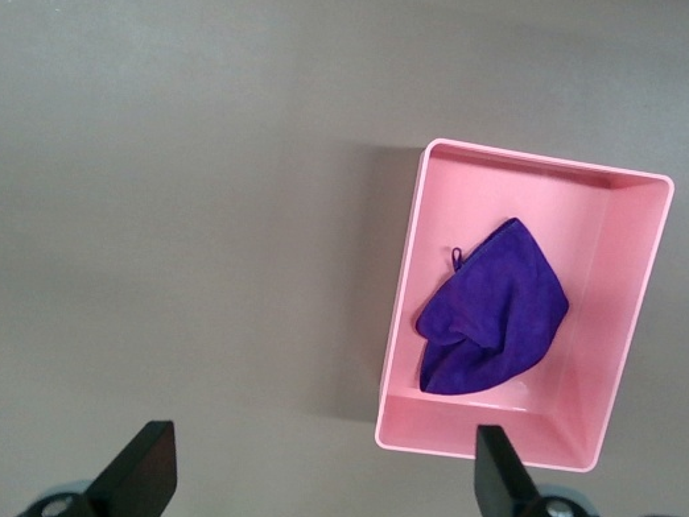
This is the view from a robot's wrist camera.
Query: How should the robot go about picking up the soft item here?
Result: It should pinch a raised fold of the purple cloth and lift it straight up, keeping clear of the bin's walls.
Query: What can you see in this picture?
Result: A crumpled purple cloth with a small loop lies in a pink rectangular bin on a plain grey surface, with two dark gripper fingers at the bottom edge.
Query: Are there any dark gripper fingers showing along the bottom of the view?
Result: Yes, two dark gripper fingers are visible there.
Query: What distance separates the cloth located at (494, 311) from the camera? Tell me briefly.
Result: It's about 0.574 m away.
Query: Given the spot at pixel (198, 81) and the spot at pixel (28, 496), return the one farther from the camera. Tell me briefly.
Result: That would be the spot at pixel (28, 496).
